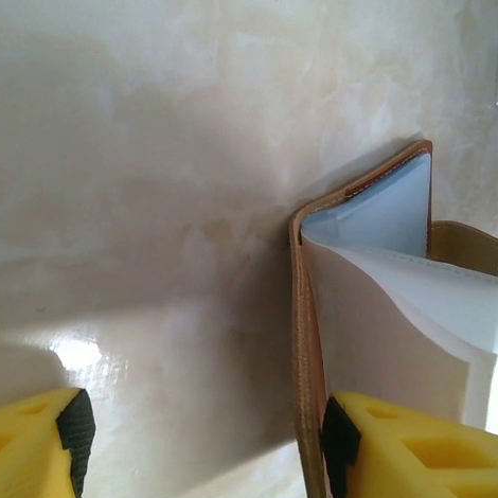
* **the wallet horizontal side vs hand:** right
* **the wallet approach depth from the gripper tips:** 0.007 m
